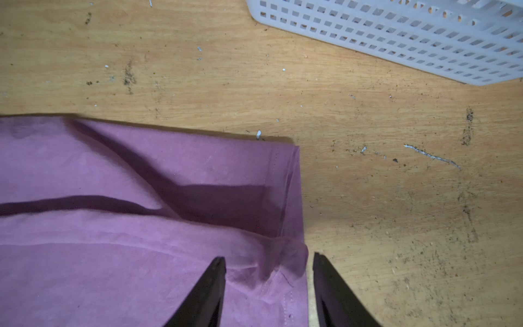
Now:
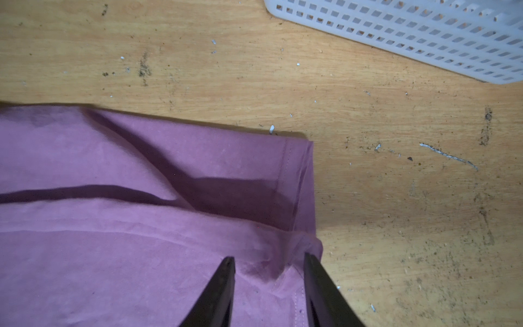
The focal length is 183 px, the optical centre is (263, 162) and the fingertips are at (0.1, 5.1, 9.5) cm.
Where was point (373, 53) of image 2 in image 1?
[357, 58]
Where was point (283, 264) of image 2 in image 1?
[269, 270]
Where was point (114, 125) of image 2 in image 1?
[98, 135]
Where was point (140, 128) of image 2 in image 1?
[125, 137]
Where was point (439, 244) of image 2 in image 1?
[425, 244]
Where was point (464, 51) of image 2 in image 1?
[443, 55]
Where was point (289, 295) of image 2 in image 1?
[278, 300]
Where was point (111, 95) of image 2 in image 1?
[95, 104]
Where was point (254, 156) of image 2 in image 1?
[240, 162]
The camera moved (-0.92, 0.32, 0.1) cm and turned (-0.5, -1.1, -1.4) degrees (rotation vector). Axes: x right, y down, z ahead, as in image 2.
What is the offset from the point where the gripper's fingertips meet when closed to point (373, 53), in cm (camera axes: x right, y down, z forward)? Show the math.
Same point in image 1: (357, 58)
Lens distortion: small
Without the rotation = (357, 58) rotated by (0.5, 1.1, 1.4) degrees = (365, 57)
Parallax in x = 365 - 373 = -8 px, too small to triangulate
Estimated depth ≈ 20.6 cm
Right of the camera ≈ 12.4 cm
Down from the camera ≈ -11.4 cm
Offset = (right, down, depth) - fingertips = (12.4, -11.4, 20.6) - (0.1, 5.1, 9.5) = (12.3, -16.5, 11.1) cm
Would the fingertips close on that exact spot? no
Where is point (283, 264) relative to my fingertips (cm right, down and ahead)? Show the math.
Same point in image 1: (269, 270)
Lens distortion: small
Without the rotation = (269, 270) rotated by (0.5, 1.1, 1.4) degrees = (270, 268)
Parallax in x = 270 - 283 = -13 px
Pixels from centre = 270 - 263 = 7 px
Depth = (focal length · move right - pixels from centre · move ahead) / parallax = (183 · (-0.92) - 7 · 0.1) / (-13) = (-168.36 - 0.7) / (-13) = -169.06 / (-13) = 13.0 cm
Right of the camera ≈ 1.4 cm
Down from the camera ≈ 6.8 cm
Offset = (right, down, depth) - fingertips = (1.4, 6.8, 13.0) - (0.1, 5.1, 9.5) = (1.3, 1.7, 3.5) cm
Would the fingertips close on that exact spot? no
